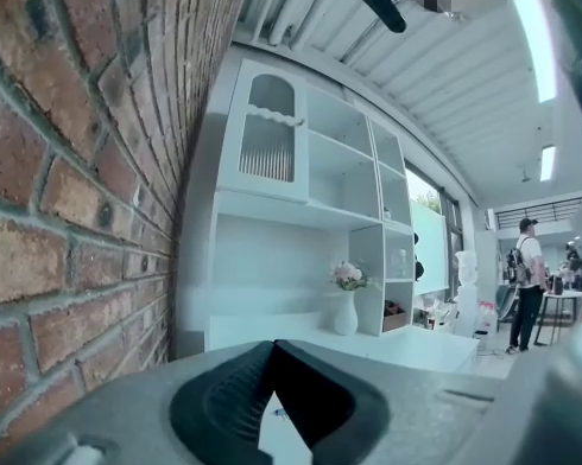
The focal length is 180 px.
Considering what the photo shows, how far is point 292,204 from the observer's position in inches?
24.15

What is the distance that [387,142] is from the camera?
1.059 metres

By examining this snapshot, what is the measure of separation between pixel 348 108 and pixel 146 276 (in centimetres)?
113.4

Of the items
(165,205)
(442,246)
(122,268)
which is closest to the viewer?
(122,268)

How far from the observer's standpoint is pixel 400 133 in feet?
6.071

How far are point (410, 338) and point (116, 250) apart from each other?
1.000m

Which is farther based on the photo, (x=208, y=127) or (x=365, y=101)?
(x=365, y=101)

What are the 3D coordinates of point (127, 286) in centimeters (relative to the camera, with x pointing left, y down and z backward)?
(25.6, 7.9, -20.9)

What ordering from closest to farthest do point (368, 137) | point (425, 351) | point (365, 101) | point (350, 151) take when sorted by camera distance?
point (425, 351), point (350, 151), point (368, 137), point (365, 101)

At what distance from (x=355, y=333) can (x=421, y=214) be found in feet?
7.930

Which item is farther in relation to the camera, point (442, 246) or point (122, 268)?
point (442, 246)

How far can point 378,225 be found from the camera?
0.800 m

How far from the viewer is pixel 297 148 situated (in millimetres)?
622

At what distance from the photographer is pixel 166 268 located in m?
0.474

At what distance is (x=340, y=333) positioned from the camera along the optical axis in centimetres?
72.0

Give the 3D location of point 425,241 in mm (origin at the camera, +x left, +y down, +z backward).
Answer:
(-1981, 86, -2338)

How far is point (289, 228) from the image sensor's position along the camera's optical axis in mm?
917

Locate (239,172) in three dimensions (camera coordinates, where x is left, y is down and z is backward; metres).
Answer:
(0.151, -0.182, -0.516)

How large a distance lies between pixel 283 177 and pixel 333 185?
52.7 centimetres

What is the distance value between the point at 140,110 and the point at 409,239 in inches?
43.99

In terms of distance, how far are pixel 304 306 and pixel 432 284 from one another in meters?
2.594

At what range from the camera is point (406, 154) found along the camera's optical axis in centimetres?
221.1
